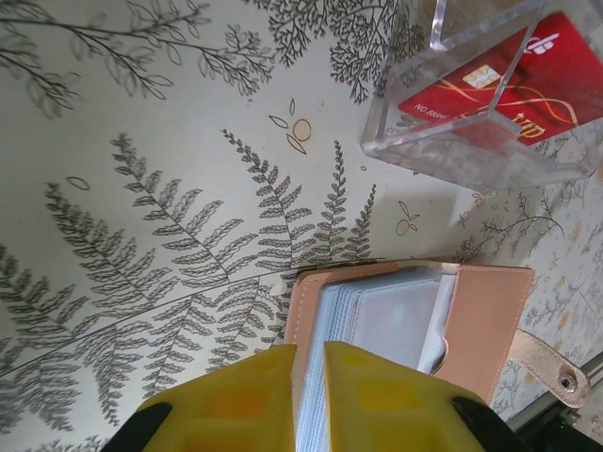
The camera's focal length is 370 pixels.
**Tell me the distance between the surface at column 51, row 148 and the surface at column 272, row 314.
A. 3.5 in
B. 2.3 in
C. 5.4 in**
A

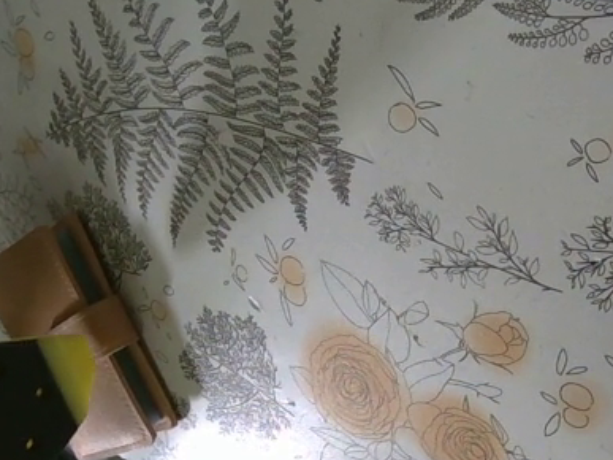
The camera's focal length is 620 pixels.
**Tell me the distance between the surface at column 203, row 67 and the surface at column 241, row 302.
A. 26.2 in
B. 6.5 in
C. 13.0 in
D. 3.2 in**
D

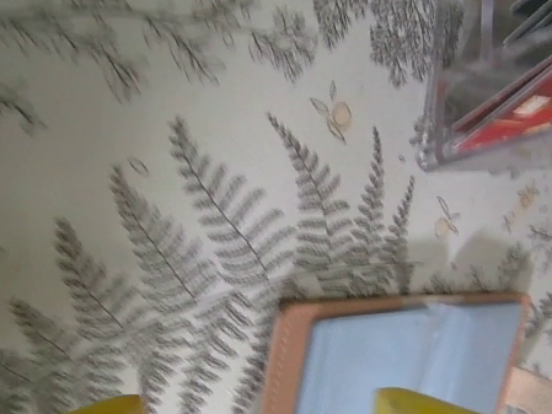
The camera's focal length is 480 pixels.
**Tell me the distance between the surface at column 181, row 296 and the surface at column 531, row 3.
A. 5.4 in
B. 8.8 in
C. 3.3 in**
A

